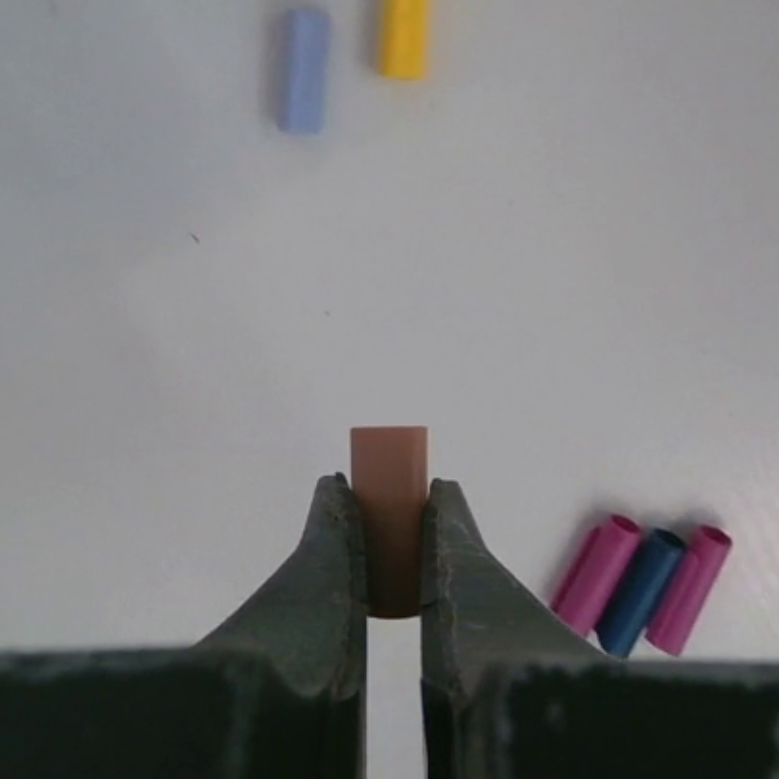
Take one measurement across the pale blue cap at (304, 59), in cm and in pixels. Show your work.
True span ≈ 3.1 cm
Endpoints: (300, 131), (308, 8)
Span in the image = sqrt((308 - 300)^2 + (131 - 8)^2) = 123 px
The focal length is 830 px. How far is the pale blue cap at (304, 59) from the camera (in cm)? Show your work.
Depth = focal length * true span / span in the image = 830 * 3.1 / 123 = 20.9 cm
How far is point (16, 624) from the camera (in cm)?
29.8
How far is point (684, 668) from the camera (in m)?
0.034
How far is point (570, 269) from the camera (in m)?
0.226
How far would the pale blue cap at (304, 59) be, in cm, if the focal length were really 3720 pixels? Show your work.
Depth = focal length * true span / span in the image = 3720 * 3.1 / 123 = 93.8 cm
